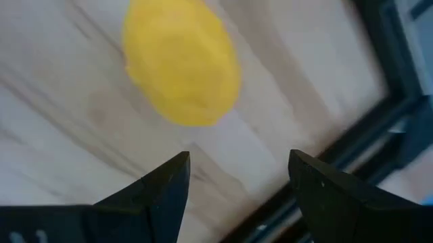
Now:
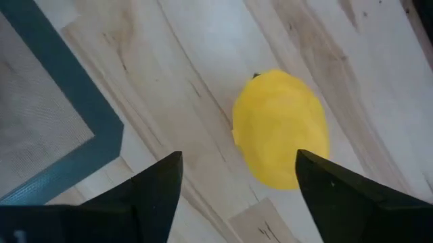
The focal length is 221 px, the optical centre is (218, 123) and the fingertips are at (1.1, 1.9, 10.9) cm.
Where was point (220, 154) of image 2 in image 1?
[126, 101]
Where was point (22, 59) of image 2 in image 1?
out of view
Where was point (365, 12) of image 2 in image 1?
out of view
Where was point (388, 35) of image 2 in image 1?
out of view
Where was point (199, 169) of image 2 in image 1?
[105, 122]
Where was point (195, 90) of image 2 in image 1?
[76, 24]
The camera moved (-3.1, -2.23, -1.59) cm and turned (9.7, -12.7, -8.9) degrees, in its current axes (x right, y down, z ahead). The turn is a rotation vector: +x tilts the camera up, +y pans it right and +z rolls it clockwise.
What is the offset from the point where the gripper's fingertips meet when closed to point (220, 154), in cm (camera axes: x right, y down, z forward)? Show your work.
Same point in image 1: (126, 101)
Lens distortion: small
With the camera's turn undone = (126, 101) rotated by (-9.7, 12.7, 8.9) degrees = (181, 129)
Parallax in x = 181 - 220 = -39 px
Pixels from centre = 181 - 218 = -37 px
Depth = (focal length * move right - pixels from centre * move ahead) / parallax = (221 * (-3.1) - (-37) * (-1.59)) / (-39) = (-685.1 - 58.83) / (-39) = -743.93 / (-39) = 19.1 cm
Right of the camera = (x - centre x) * depth / focal length = (220 - 218) * 19.1 / 221 = 0.2 cm
Down from the camera = (y - centre y) * depth / focal length = (154 - 123) * 19.1 / 221 = 2.7 cm
Offset = (right, down, depth) - fingertips = (0.2, 2.7, 19.1) - (1.1, 1.9, 10.9) = (-0.9, 0.8, 8.2) cm
Would closing now pinch that exact spot? no
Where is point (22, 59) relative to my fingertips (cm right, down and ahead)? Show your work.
Same point in image 1: out of view, so can't triangulate
Depth ≈ 17.8 cm
Right of the camera ≈ -16.1 cm
Down from the camera ≈ -5.3 cm
Offset = (right, down, depth) - fingertips = (-16.1, -5.3, 17.8) - (1.1, 1.9, 10.9) = (-17.2, -7.2, 6.9) cm
Would closing now pinch that exact spot? no
